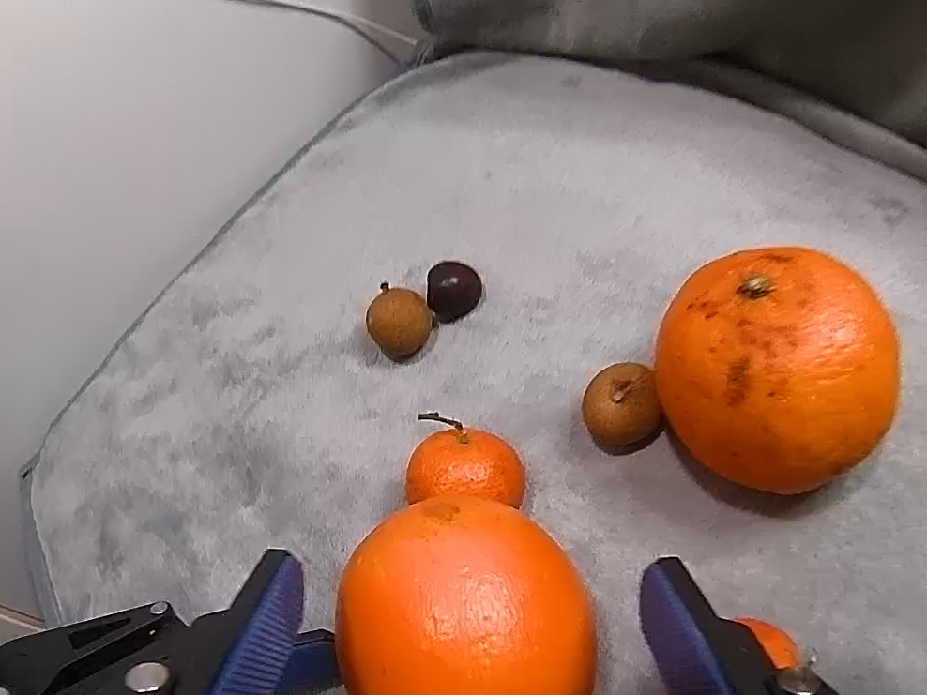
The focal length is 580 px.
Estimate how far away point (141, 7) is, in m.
0.237
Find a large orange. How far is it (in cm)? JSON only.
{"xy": [464, 614], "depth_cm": 11.3}
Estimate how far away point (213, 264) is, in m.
0.328
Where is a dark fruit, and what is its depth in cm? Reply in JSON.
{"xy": [454, 288], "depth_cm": 22.7}
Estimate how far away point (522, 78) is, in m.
0.307
